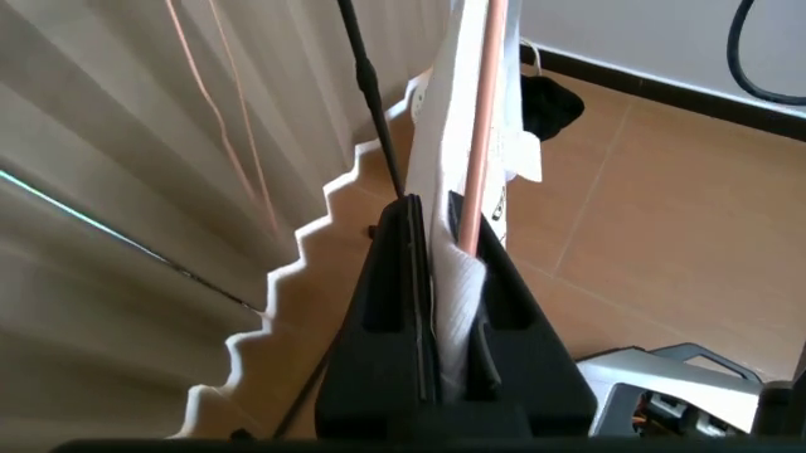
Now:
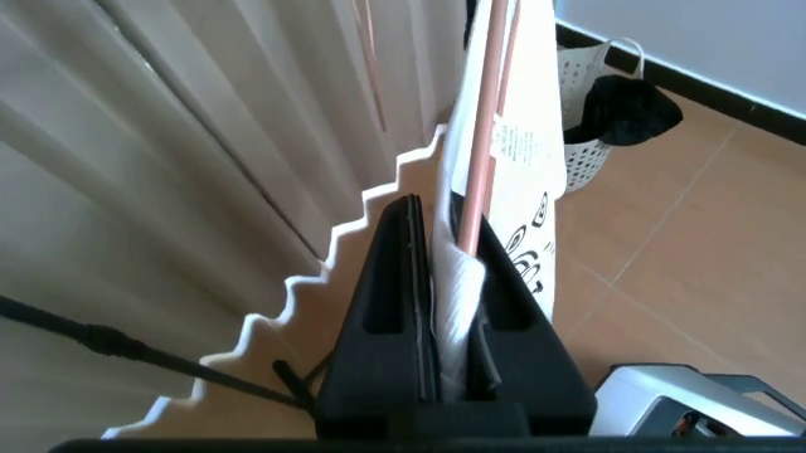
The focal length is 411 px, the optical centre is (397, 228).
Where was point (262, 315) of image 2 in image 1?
[207, 385]
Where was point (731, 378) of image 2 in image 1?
[673, 349]
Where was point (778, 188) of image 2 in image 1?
[677, 153]
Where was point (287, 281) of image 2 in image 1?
[228, 341]
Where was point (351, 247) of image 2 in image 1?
[292, 291]
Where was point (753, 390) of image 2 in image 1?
[693, 356]
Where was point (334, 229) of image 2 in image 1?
[270, 275]
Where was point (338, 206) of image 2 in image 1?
[266, 254]
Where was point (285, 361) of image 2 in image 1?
[242, 429]
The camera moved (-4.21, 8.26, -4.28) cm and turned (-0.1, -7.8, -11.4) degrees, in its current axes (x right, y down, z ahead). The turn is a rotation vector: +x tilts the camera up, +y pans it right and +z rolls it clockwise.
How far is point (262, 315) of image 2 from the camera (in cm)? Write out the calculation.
Same point in image 1: (207, 385)
Lens distortion: small
Without the rotation = (207, 385) rotated by (0.1, 7.8, 11.4) degrees = (246, 343)
Disparity in y = 343 - 315 = 28 px
Pixels from centre = 343 - 228 = 115 px
Depth = (focal length × move down - pixels from centre × move ahead) / disparity = (411 × 8.26 - 115 × (-4.28)) / 28 = (3394.86 - (-492.2)) / 28 = 3887.06 / 28 = 138.8 cm
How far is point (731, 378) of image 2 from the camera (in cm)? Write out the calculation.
Same point in image 1: (673, 349)
Lens distortion: small
Without the rotation = (673, 349) rotated by (0.1, 7.8, 11.4) degrees = (728, 425)
Disparity in y = 425 - 378 = 47 px
Pixels from centre = 425 - 228 = 197 px
Depth = (focal length × move down - pixels from centre × move ahead) / disparity = (411 × 8.26 - 197 × (-4.28)) / 47 = (3394.86 - (-843.16)) / 47 = 4238.02 / 47 = 90.2 cm
